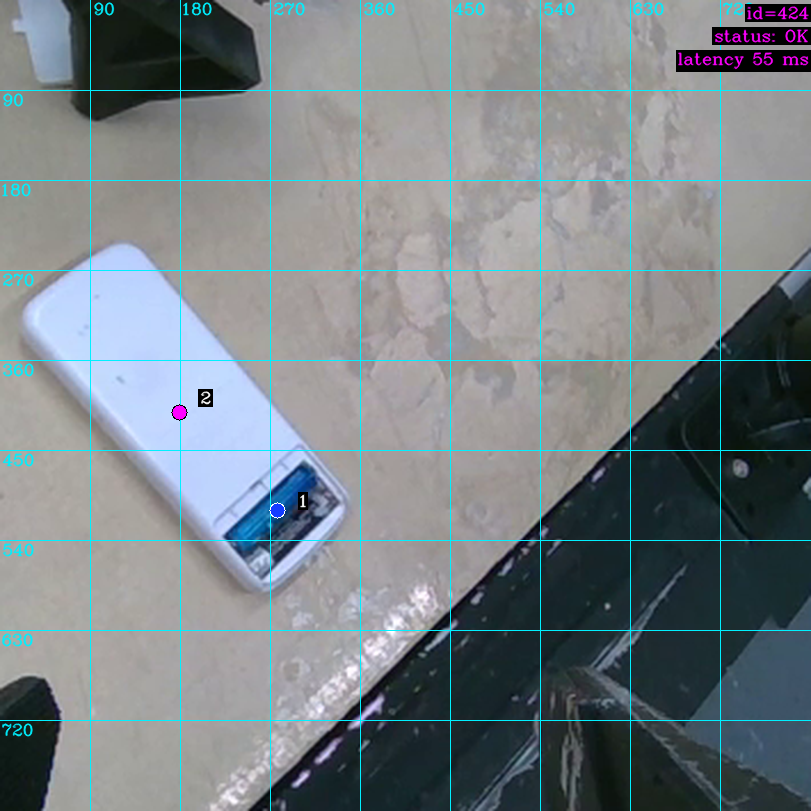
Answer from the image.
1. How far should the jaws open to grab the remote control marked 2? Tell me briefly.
Maybe 0.053 meters.
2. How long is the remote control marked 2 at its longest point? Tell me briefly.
About 0.135 meters, I think.
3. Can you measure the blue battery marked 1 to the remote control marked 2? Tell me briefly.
The distance is about 0.051 meters.
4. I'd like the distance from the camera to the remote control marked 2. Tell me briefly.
0.354 meters, roughly.
